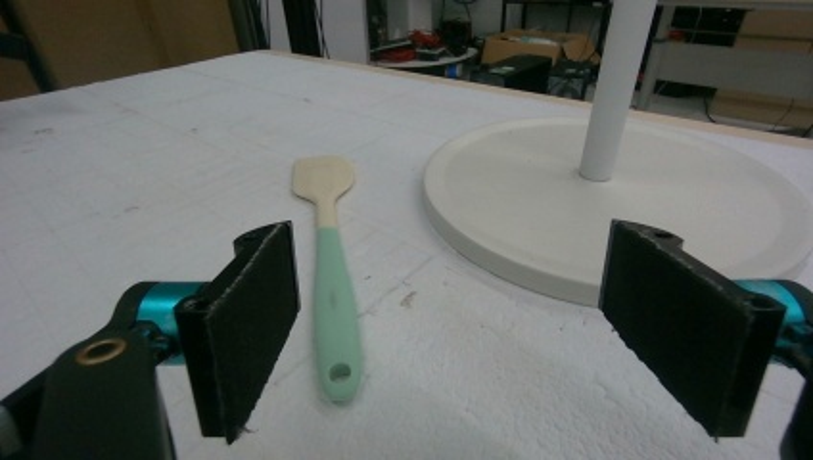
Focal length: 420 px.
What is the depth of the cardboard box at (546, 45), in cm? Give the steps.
Physical size ≈ 64.6 cm
Endpoints: (486, 45), (593, 45)
Apparent size = 593 − 486 = 107 px
Depth = focal length × physical size / apparent size = 420 × 64.6 / 107 = 253.6 cm
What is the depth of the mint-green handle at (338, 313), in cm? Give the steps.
Physical size ≈ 1.7 cm
Endpoints: (315, 315), (355, 312)
Apparent size = √((355 − 315)² + (315 − 312)²) = 40 px
Depth = focal length × physical size / apparent size = 420 × 1.7 / 40 = 17.9 cm
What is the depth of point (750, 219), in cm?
20.5
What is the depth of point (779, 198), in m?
0.22
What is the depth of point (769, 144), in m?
0.30
